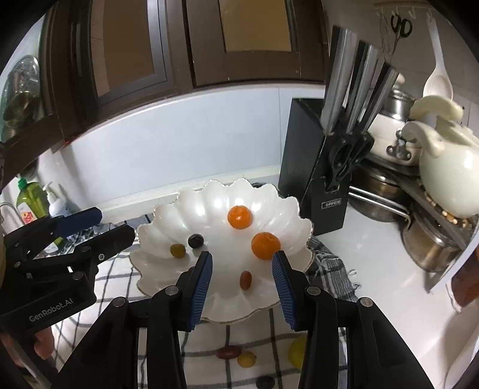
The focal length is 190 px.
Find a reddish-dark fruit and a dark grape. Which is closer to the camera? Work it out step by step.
Reddish-dark fruit: pixel (245, 280), depth ~ 25.1 cm
Dark grape: pixel (195, 240), depth ~ 31.1 cm
Depths: 25.1 < 31.1
Closer to the camera: reddish-dark fruit
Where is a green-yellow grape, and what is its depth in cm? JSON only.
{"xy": [177, 250], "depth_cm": 29.8}
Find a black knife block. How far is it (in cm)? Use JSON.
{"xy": [317, 168], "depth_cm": 24.3}
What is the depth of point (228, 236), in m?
0.341
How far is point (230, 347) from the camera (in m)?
0.179
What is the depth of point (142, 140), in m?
0.337
